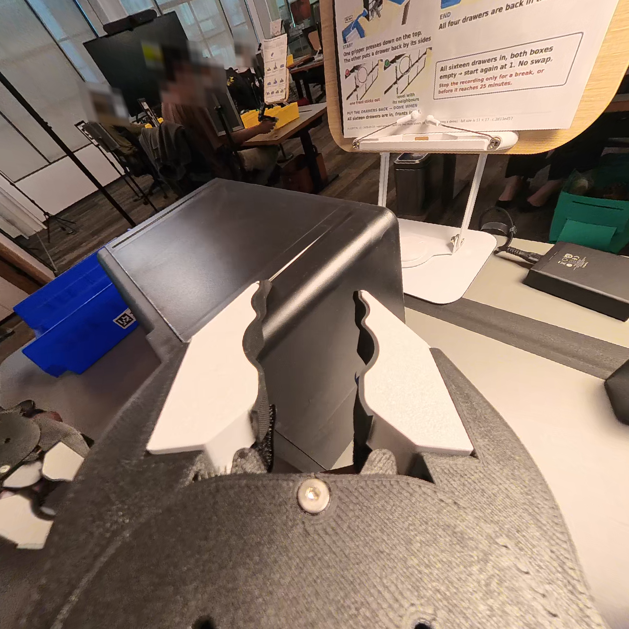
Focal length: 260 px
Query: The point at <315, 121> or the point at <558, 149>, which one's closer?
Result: the point at <558, 149>
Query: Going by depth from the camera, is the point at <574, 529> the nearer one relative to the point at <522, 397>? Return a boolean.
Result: true
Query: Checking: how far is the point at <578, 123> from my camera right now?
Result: roughly 250mm
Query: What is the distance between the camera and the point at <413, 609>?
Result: roughly 39mm
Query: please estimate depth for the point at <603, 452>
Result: roughly 225mm
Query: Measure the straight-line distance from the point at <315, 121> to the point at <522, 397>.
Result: roughly 2767mm
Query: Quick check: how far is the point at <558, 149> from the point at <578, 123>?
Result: roughly 1675mm
